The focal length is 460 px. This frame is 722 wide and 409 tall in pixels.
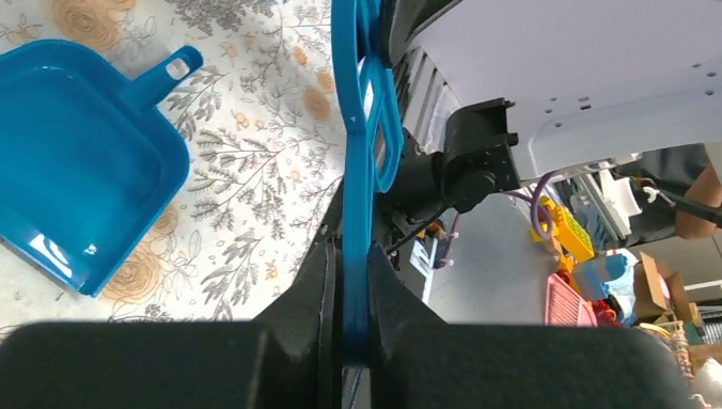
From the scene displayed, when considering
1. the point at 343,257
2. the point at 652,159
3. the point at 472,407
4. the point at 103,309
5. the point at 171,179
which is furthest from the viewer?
the point at 652,159

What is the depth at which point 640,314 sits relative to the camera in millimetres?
3484

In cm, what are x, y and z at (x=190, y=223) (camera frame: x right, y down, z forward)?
(-11.9, 1.3, 31.9)

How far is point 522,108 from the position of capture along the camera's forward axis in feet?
1.375

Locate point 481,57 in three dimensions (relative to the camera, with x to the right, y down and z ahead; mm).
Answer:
(191, -234, 722)

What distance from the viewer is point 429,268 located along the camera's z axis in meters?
0.531

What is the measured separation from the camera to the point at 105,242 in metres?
0.269

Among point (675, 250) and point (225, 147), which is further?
point (675, 250)

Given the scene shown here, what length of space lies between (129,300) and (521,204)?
0.714 metres

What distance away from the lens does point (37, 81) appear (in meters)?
0.269

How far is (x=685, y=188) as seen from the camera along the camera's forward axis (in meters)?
1.279

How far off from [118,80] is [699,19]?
711 mm

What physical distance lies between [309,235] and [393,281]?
11.97 inches

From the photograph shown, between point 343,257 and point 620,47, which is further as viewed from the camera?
point 620,47

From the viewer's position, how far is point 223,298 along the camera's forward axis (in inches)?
12.64

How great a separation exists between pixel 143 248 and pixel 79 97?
103 mm

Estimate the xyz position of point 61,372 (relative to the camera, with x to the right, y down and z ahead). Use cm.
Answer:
(-2.2, 1.2, 3.3)

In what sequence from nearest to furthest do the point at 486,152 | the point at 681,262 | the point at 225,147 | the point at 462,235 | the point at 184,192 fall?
the point at 184,192, the point at 225,147, the point at 486,152, the point at 462,235, the point at 681,262

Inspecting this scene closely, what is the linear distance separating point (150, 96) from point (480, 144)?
27.5 centimetres

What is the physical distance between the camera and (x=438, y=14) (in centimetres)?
20.0

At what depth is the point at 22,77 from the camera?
0.263m

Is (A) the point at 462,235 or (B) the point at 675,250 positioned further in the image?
(B) the point at 675,250

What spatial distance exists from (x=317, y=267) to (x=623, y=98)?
0.362 metres
